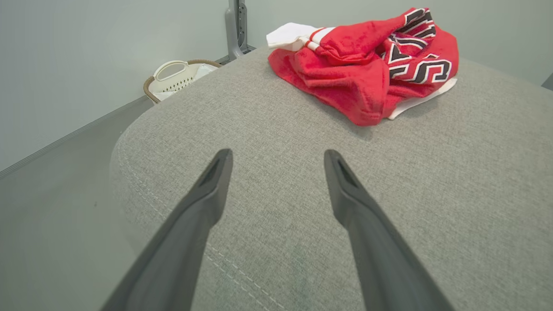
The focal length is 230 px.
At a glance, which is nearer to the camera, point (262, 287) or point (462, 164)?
point (262, 287)

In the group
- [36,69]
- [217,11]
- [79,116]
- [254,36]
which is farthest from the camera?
[254,36]

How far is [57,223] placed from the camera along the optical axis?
426 mm

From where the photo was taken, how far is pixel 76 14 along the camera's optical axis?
1.361 ft

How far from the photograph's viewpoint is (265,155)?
0.656ft

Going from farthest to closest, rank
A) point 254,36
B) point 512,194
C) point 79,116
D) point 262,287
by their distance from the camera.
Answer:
1. point 254,36
2. point 79,116
3. point 512,194
4. point 262,287

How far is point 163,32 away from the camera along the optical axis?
58.4 centimetres

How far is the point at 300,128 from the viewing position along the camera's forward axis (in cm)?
21.9

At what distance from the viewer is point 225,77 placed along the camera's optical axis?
0.273m

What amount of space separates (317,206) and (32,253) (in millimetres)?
536

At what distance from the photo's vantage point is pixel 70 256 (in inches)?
15.58

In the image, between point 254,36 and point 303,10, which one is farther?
point 254,36

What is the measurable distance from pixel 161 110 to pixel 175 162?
7.6 cm

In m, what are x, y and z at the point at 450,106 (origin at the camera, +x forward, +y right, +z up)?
(0.250, 0.193, 0.054)

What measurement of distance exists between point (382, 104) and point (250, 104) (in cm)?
12.6

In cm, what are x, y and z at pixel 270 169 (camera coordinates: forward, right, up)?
(19.2, -0.4, -1.2)

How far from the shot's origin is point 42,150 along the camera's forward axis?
0.483m

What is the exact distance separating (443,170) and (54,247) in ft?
1.993

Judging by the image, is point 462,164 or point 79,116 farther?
point 79,116

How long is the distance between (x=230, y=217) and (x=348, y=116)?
0.135m

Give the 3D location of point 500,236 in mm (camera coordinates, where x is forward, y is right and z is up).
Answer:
(163, 162, -59)

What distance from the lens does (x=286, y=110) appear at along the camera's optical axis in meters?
0.234

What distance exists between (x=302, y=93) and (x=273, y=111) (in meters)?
0.043
